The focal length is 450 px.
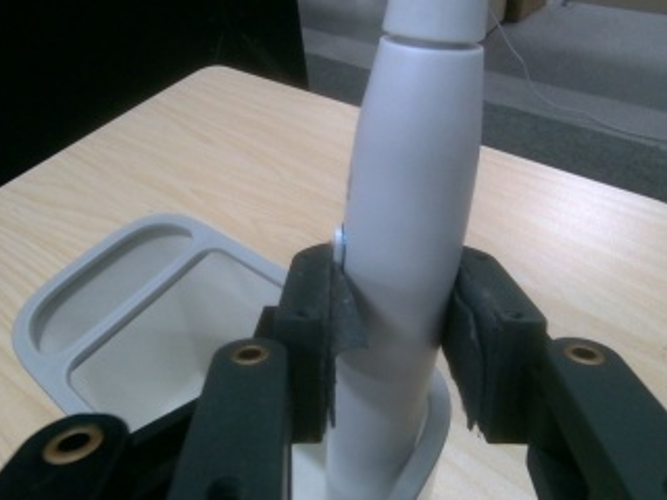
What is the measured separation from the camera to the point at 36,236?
0.363m

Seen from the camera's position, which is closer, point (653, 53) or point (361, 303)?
point (361, 303)

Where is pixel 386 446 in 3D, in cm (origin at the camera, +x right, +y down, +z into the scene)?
(1.2, 4.3, 9.9)

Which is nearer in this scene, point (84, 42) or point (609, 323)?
point (609, 323)

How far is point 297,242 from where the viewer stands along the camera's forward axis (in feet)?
1.076

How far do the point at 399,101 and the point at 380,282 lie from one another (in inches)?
1.30

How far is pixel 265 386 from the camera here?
6.2cm

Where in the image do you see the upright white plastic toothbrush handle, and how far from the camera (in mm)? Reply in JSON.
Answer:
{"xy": [411, 209], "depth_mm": 80}

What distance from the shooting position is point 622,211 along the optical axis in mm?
311

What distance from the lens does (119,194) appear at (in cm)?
38.6

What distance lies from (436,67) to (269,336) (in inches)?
2.07

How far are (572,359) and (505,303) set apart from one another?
0.55 inches

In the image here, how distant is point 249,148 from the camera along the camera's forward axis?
1.342ft

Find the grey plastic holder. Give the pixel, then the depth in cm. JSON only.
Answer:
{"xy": [71, 313], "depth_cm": 17.4}

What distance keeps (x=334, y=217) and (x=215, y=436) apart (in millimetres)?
291

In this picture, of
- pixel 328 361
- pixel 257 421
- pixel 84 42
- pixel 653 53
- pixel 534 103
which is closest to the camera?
pixel 257 421

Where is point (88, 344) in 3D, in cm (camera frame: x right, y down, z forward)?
(-8.2, 3.2, 15.3)

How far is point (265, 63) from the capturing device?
1383 millimetres

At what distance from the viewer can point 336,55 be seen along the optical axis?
75.39 inches
